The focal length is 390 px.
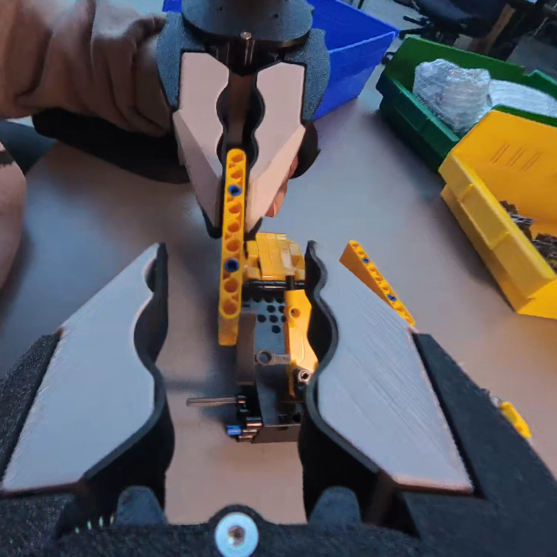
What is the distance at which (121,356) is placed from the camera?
8.2 cm

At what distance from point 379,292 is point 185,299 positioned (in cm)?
12.9

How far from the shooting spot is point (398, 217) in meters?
0.433

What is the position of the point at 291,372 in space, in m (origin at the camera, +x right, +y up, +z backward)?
(0.006, -0.051, -0.209)

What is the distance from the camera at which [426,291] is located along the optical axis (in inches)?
14.17

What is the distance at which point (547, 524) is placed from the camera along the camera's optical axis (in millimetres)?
60

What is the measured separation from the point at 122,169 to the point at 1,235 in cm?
13.7

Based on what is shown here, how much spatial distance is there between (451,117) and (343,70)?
0.157m

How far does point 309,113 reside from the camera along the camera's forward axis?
0.196 metres

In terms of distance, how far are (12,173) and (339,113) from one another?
1.538 feet

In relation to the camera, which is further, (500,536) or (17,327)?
(17,327)

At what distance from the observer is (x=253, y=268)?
0.218 metres

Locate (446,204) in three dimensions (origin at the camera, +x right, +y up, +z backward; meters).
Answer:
(0.200, 0.089, -0.488)

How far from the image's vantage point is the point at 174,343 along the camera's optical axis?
23.7 centimetres

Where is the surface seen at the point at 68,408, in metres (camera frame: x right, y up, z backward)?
(-0.040, -0.025, -0.069)

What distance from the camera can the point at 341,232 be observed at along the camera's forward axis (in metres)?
0.380

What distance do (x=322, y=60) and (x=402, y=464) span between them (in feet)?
0.684

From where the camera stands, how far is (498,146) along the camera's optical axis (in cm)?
46.8

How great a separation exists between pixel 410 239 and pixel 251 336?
268 millimetres

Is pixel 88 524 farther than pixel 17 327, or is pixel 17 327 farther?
pixel 17 327
